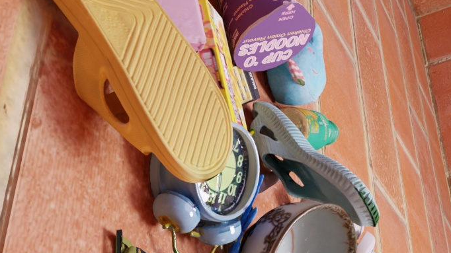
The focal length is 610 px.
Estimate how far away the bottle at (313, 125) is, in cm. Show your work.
Opposite edges: (284, 106), (321, 148)
Real span ≈ 9.3 cm
Span in pixels = sqrt((321 - 284)^2 + (148 - 106)^2) = 56 px
Depth = focal length * real span / span in pixels = 610 * 9.3 / 56 = 101.3 cm
